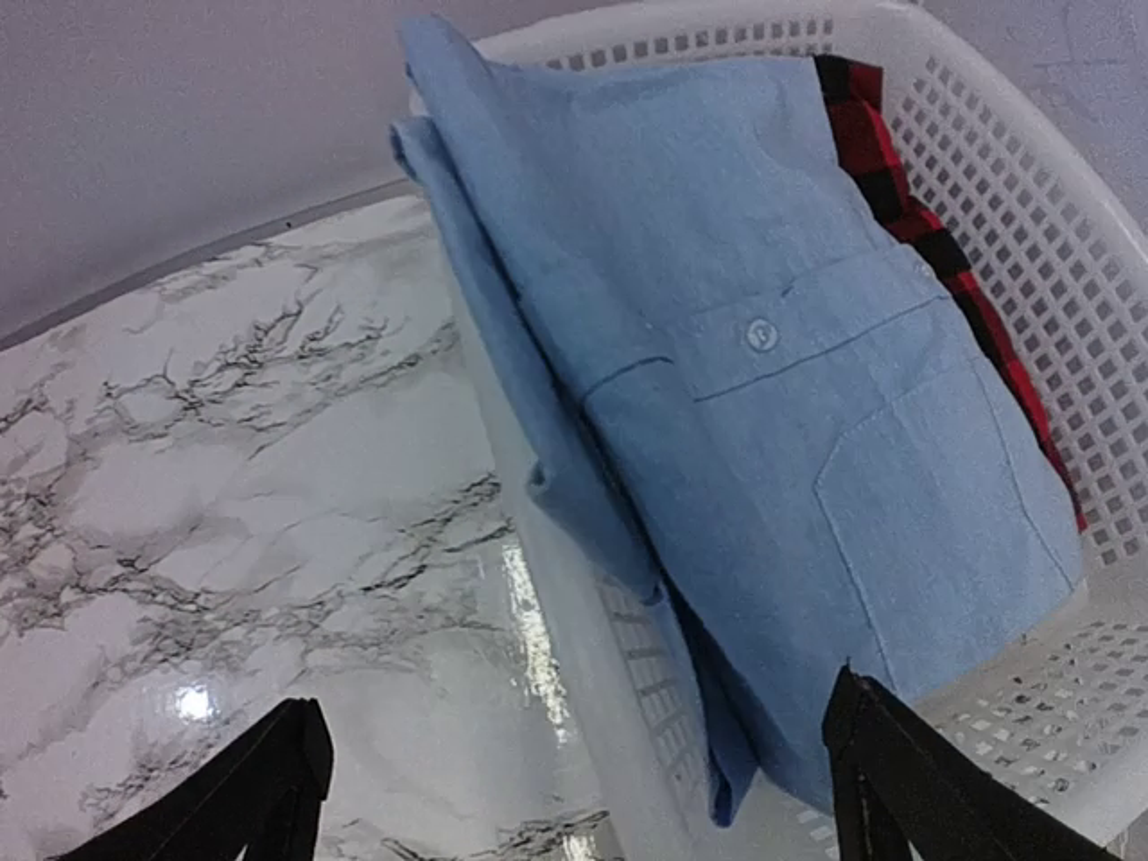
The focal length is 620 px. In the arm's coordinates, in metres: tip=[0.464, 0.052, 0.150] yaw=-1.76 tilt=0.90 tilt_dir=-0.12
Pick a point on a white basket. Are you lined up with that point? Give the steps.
White basket: pixel (1053, 718)
Where the gripper would land if it went straight down: (579, 729)
Offset right in the image ≈ 0.157 m
Offset up in the image ≈ -0.022 m
Image right, in the arm's axes = (cos(yaw), sin(yaw)) = (cos(-1.76), sin(-1.76)) = (-0.188, -0.982)
Image up, in the arm's axes = (-sin(yaw), cos(yaw)) = (0.982, -0.188)
Move = offset right · image right + offset up · image up = 0.157 · (-0.188, -0.982) + (-0.022) · (0.982, -0.188) = (-0.051, -0.150) m
Target = tip + move = (0.464, 0.052) + (-0.051, -0.150) = (0.413, -0.098) m
Length of the move = √((-0.051)² + (-0.150)²) = 0.158 m
Lined up (within 0.02 m)? 0.158 ≥ 0.02, so no
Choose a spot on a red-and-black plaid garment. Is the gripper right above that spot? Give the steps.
Red-and-black plaid garment: pixel (867, 156)
Where the gripper would land if it went straight down: (579, 729)
Offset right in the image ≈ 0.149 m
Offset up in the image ≈ 0.242 m
Image right, in the arm's axes = (cos(yaw), sin(yaw)) = (cos(-1.76), sin(-1.76)) = (-0.188, -0.982)
Image up, in the arm's axes = (-sin(yaw), cos(yaw)) = (0.982, -0.188)
Move = offset right · image right + offset up · image up = 0.149 · (-0.188, -0.982) + 0.242 · (0.982, -0.188) = (0.210, -0.192) m
Target = tip + move = (0.464, 0.052) + (0.210, -0.192) = (0.674, -0.140) m
Length of the move = √(0.210² + (-0.192)²) = 0.285 m
Lined up (within 0.02 m)? 0.285 ≥ 0.02, so no
